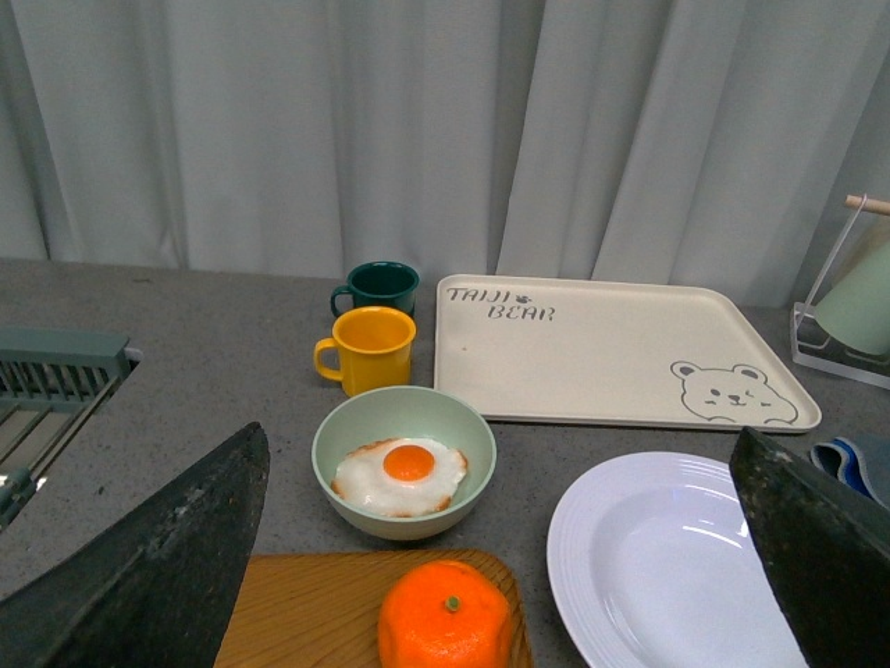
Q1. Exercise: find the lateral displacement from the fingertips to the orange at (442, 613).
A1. left 1.1 centimeters

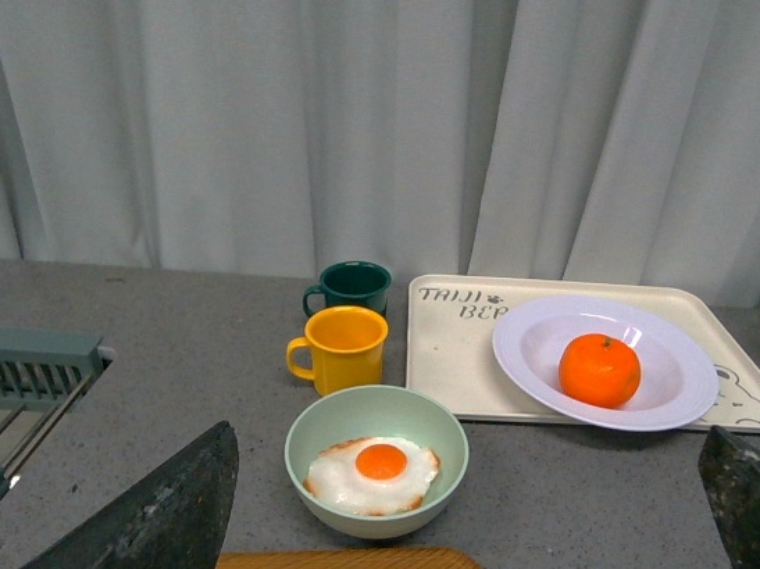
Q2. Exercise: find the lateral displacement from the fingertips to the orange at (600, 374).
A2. right 16.2 centimeters

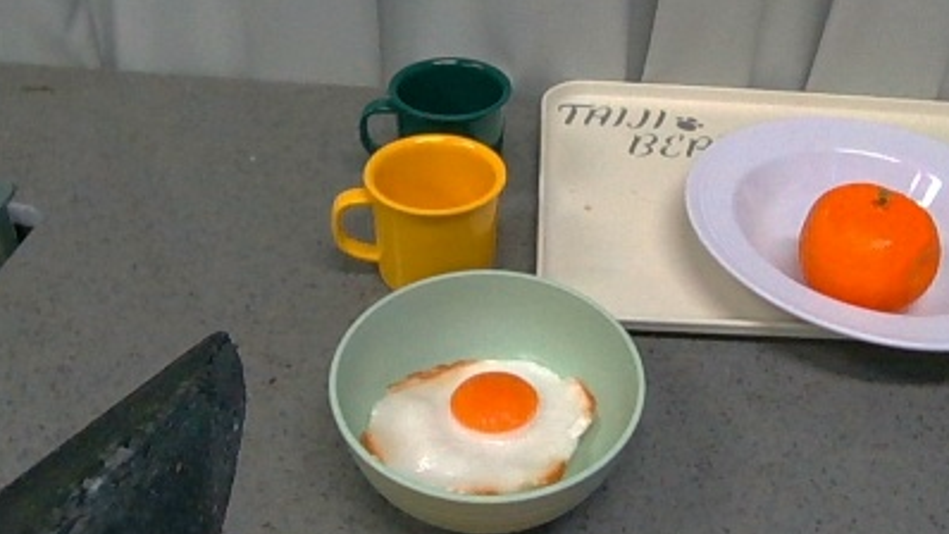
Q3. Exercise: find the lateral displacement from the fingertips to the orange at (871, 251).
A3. right 16.5 centimeters

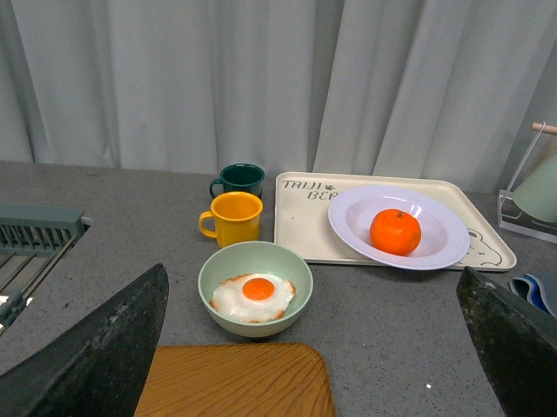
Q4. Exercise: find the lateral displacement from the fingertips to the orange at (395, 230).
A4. right 16.3 centimeters

